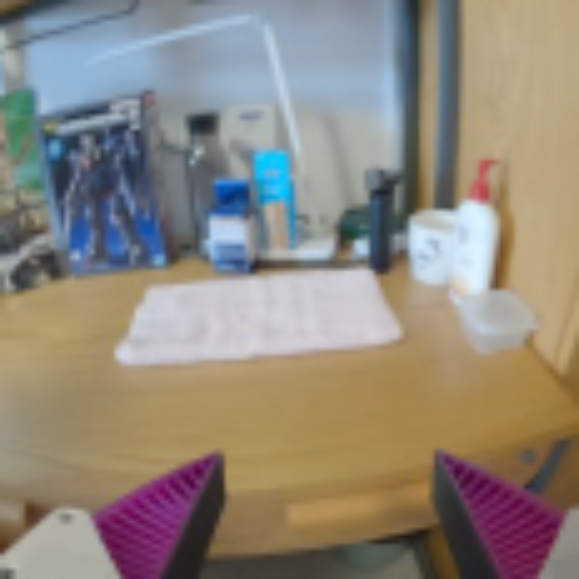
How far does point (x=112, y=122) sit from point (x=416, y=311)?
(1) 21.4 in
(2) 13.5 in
(1) 21.4 in
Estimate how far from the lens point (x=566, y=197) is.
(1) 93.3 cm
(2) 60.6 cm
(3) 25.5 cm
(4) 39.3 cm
(4) 39.3 cm
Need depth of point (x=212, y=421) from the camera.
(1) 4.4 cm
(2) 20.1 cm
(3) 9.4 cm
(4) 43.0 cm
(4) 43.0 cm
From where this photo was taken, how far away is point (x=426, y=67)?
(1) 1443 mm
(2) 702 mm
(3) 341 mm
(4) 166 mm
(2) 702 mm
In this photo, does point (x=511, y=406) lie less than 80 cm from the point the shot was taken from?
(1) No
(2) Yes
(2) Yes
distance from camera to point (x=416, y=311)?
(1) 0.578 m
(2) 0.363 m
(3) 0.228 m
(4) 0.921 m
(1) 0.578 m
